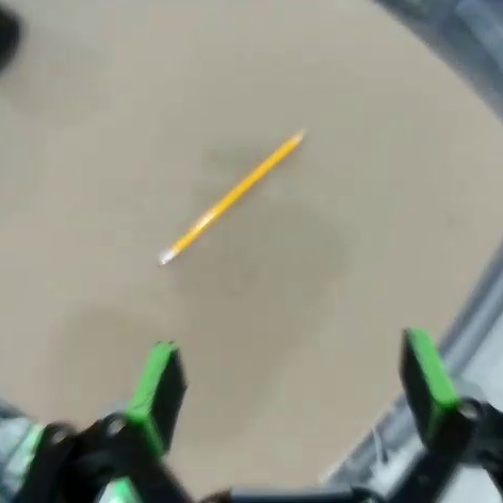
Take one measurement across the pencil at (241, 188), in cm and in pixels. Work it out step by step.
True size ≈ 17.8 cm
Opposite edges: (160, 262), (304, 132)
Size in pixels = √((304 - 160)² + (262 - 132)²) = 194 px
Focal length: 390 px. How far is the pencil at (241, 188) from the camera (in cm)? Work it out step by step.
Distance = focal length · true size / size in pixels = 390 · 17.8 / 194 = 35.8 cm
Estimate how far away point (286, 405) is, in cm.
39.4
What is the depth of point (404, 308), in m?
0.398
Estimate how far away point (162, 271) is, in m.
0.342
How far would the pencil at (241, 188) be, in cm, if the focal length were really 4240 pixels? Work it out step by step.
Distance = focal length · true size / size in pixels = 4240 · 17.8 / 194 = 389.0 cm
